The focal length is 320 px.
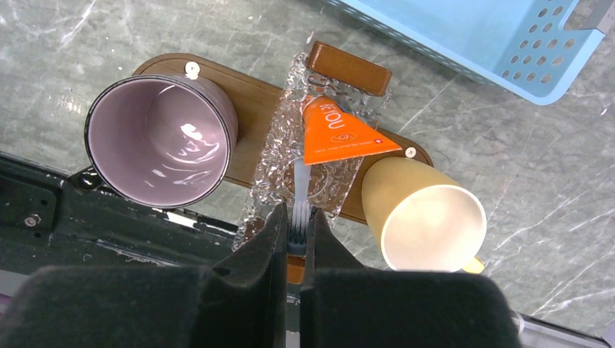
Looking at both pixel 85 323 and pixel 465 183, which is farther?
pixel 465 183

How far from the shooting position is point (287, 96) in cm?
23.2

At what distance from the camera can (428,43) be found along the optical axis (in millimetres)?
227

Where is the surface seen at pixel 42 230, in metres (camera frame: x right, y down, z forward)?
(-0.280, 0.060, 0.321)

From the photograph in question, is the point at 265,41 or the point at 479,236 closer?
the point at 479,236

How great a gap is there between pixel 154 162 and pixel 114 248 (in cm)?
15.9

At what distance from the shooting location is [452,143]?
1.142ft

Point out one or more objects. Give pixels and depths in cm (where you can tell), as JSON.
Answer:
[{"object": "yellow mug", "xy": [424, 221], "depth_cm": 27.6}, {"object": "tray", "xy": [250, 98], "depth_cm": 28.3}, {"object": "toothpaste", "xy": [341, 134], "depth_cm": 17.0}, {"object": "clear holder", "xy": [279, 156]}, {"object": "toothbrush", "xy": [299, 185]}, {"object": "purple mug", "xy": [161, 141], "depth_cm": 26.7}]

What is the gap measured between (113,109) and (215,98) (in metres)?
0.065

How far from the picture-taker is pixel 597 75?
0.339 meters

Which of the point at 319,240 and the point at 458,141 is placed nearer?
the point at 319,240

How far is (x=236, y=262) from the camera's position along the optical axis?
8.1cm

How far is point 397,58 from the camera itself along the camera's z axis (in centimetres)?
30.9

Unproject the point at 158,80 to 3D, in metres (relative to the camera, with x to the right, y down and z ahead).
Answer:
(-0.093, -0.055, 0.188)

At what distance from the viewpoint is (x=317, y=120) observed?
7.62 inches

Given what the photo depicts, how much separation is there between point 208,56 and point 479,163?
1.023 feet

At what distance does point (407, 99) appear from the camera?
0.325 m

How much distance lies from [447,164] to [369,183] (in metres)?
0.125
